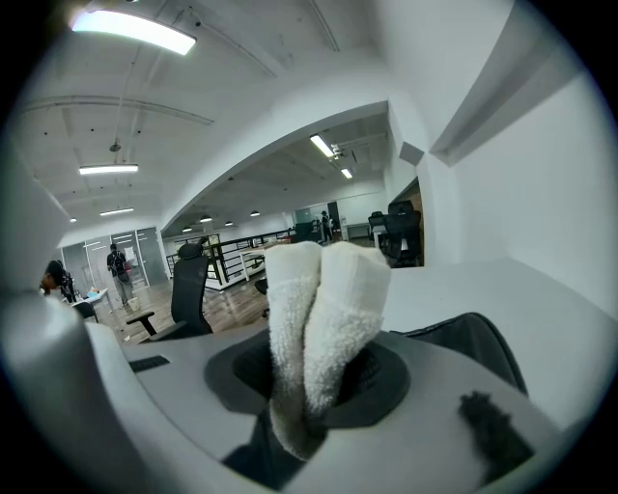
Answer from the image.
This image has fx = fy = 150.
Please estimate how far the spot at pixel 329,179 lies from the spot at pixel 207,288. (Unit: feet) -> 17.6
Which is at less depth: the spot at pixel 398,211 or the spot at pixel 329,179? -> spot at pixel 398,211
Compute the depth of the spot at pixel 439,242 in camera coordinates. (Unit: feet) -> 3.1
